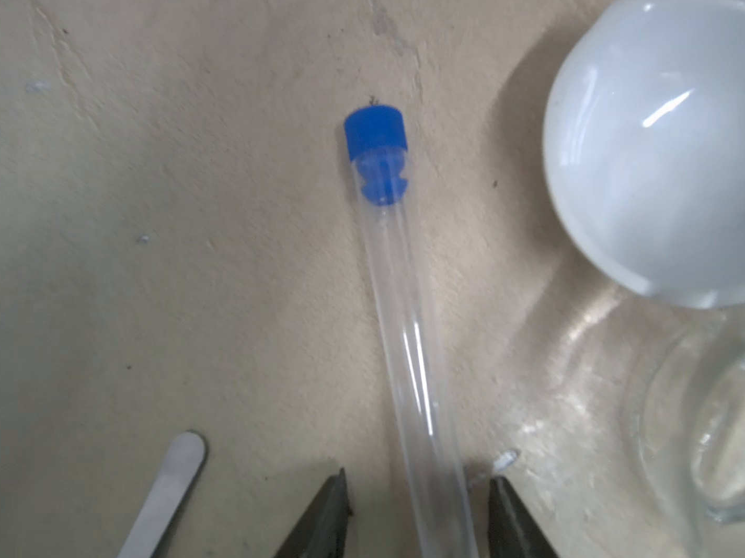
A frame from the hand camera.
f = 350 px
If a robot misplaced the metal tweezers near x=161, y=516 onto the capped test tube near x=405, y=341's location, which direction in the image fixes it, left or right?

left

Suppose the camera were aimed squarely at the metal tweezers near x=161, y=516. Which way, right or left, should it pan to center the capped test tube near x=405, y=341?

right

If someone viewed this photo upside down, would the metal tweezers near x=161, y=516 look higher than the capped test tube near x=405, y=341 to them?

yes

